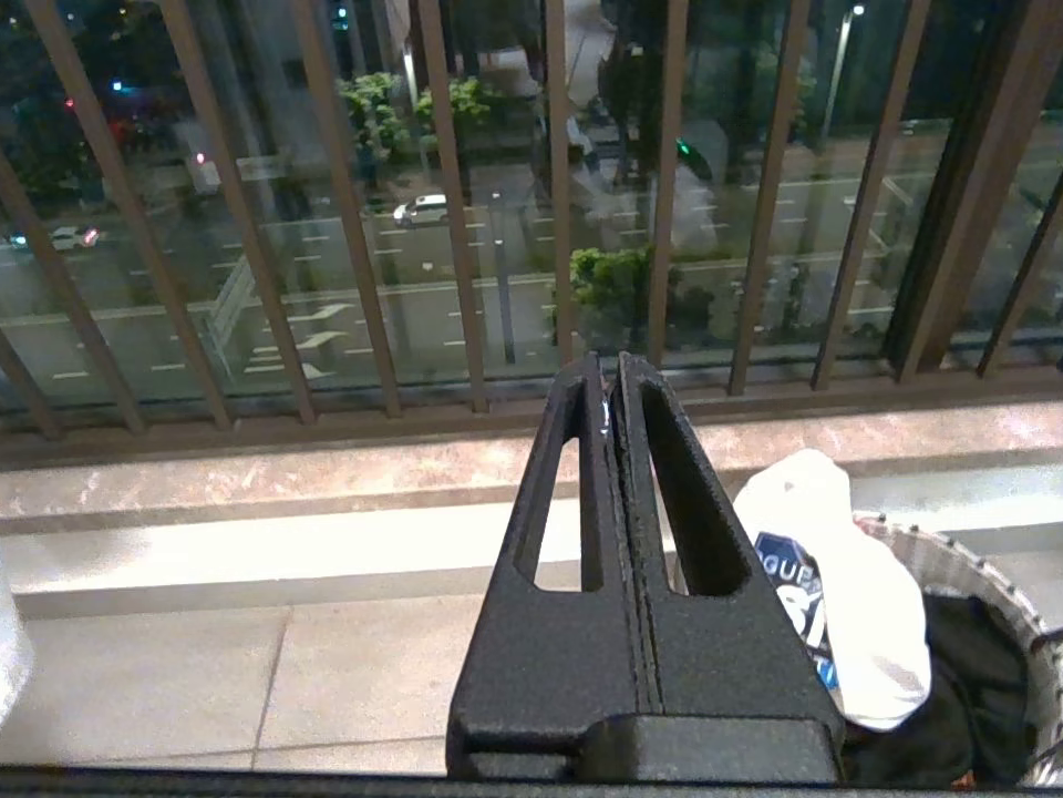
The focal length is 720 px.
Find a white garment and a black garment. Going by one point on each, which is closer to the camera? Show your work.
White garment: pixel (795, 500), depth ≈ 79.4 cm
Black garment: pixel (968, 733), depth ≈ 71.2 cm
Compare the depths: 71.2 < 79.4
Closer to the camera: black garment
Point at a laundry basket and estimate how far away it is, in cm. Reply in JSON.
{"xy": [948, 569], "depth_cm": 85.6}
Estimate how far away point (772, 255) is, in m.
0.968
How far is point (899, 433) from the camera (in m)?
1.078
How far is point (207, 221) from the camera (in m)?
0.883
